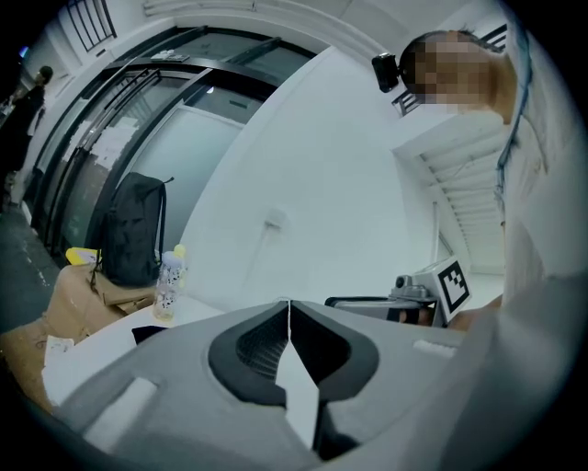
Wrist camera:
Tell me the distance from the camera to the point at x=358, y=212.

88.2 cm.

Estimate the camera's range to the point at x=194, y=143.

89.3 cm.

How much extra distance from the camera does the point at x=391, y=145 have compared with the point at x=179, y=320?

80.0 cm.

